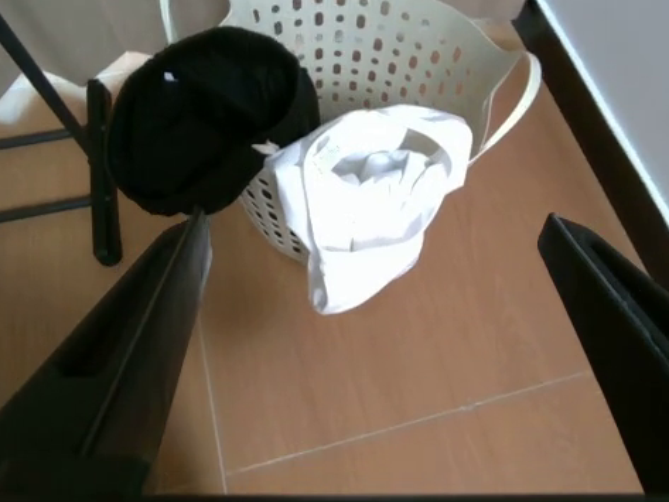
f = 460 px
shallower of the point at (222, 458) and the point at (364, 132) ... The point at (364, 132)
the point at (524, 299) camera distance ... 0.827 m
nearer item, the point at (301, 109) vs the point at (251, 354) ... The point at (301, 109)
